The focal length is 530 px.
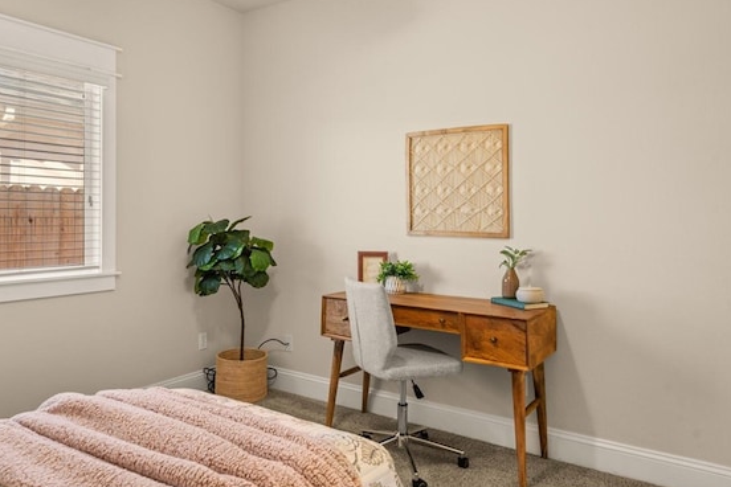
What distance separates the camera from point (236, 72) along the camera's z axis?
4.10m

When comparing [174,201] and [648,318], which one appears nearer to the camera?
[648,318]

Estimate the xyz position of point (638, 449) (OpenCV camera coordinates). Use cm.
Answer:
(135, 102, 267)

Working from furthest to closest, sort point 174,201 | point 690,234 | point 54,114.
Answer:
point 174,201, point 54,114, point 690,234

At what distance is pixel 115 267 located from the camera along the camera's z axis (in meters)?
3.34

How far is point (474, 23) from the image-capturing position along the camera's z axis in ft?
10.1

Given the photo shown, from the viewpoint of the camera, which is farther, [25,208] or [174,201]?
[174,201]

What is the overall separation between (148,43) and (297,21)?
1053 mm

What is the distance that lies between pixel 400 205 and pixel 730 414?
2.00m

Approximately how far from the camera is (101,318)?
3.26m

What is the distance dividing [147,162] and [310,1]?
1621 mm

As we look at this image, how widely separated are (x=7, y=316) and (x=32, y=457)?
5.66 feet

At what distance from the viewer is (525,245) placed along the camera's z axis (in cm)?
296

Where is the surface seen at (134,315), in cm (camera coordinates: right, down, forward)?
(-152, 47, 345)

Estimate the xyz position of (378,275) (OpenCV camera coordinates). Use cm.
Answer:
(8, 20, 334)

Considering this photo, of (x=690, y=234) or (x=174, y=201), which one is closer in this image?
(x=690, y=234)

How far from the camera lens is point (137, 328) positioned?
347 centimetres

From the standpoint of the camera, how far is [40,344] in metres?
2.97

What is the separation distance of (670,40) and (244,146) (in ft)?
9.61

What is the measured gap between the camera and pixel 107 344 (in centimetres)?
330

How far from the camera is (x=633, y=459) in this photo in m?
2.68

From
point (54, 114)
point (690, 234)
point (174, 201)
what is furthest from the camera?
point (174, 201)

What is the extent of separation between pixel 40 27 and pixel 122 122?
26.7 inches
